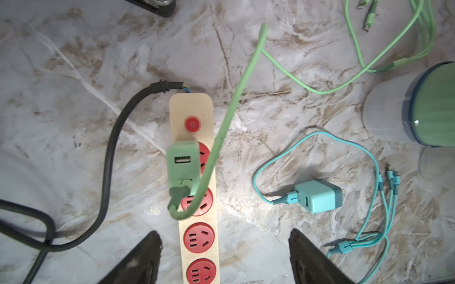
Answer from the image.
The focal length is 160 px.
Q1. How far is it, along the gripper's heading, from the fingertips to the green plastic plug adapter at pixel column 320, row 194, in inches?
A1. 3.7 in more.

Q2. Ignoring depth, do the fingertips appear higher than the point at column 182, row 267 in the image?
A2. Yes.

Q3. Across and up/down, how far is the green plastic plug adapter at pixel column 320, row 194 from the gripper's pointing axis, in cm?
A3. Shift 12.3 cm right and 5.5 cm down.

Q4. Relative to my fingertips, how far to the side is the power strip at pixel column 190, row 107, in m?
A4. My estimate is 0.037 m left.

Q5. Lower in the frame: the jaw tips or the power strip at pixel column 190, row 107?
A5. In the frame, the jaw tips appear lower than the power strip at pixel column 190, row 107.

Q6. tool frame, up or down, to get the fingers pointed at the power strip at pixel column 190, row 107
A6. The gripper should go up.

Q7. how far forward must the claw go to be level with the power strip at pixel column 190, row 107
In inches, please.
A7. 4.2 in forward.

